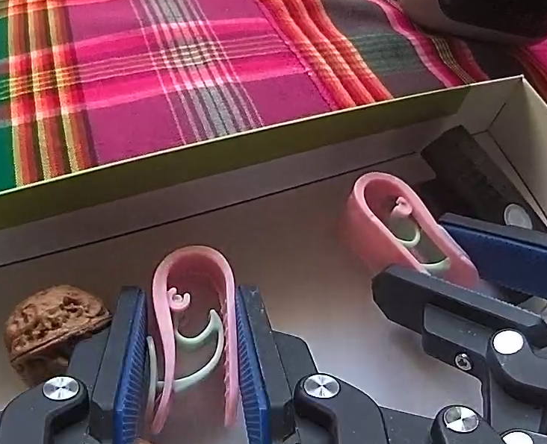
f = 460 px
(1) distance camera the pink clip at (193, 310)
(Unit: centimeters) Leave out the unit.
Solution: 12.1
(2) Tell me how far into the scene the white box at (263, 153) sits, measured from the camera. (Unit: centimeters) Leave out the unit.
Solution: 13.4
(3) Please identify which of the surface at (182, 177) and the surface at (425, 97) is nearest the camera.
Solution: surface at (182, 177)
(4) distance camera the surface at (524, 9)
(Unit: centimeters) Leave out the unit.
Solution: 21.2
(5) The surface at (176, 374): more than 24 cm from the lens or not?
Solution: No.
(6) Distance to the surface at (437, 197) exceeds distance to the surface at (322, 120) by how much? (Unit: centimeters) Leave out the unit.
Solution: 2.8
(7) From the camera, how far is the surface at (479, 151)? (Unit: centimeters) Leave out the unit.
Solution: 15.8
